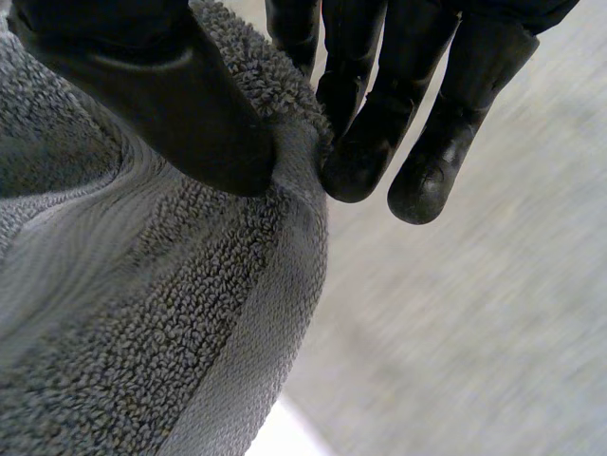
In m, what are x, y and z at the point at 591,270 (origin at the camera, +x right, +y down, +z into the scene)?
(0.363, 0.057, 0.462)

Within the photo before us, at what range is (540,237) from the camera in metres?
0.477

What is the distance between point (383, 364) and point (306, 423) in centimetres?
14.7

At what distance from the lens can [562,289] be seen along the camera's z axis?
0.471 meters

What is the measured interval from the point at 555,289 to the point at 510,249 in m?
0.072

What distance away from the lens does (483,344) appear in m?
0.497

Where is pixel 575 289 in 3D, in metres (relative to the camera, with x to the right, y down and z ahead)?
(0.347, 0.081, 0.467)

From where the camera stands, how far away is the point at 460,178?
502 millimetres

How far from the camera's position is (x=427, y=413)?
51.7cm

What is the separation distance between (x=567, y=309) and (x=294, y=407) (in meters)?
0.397

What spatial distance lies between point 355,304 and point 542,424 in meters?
0.281

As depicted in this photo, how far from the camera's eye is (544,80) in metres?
0.473

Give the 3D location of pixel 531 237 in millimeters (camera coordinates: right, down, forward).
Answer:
(299, 17, 479)

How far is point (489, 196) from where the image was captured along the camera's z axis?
49.2 cm

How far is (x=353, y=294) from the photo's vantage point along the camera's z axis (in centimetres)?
54.3

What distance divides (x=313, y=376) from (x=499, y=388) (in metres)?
0.254

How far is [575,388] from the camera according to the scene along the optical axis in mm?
468

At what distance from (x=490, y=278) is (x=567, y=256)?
0.311ft
